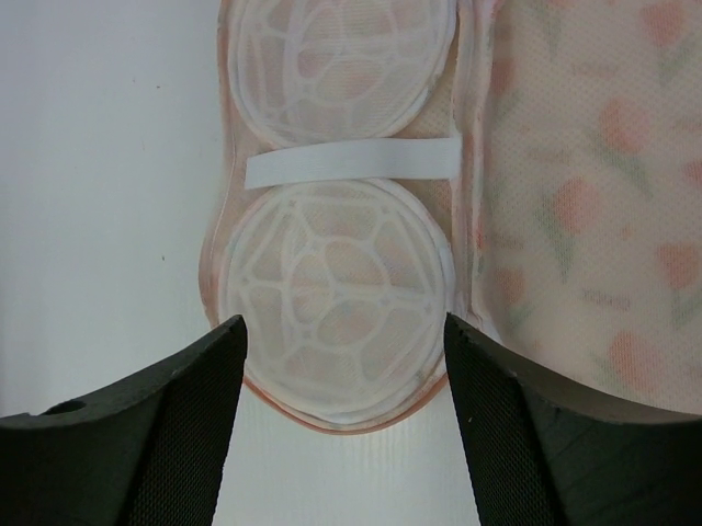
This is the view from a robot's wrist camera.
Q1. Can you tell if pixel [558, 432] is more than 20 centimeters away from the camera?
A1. no

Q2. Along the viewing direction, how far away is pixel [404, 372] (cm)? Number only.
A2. 23.8

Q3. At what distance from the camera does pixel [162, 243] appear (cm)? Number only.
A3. 33.5

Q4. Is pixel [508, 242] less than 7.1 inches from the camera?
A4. no

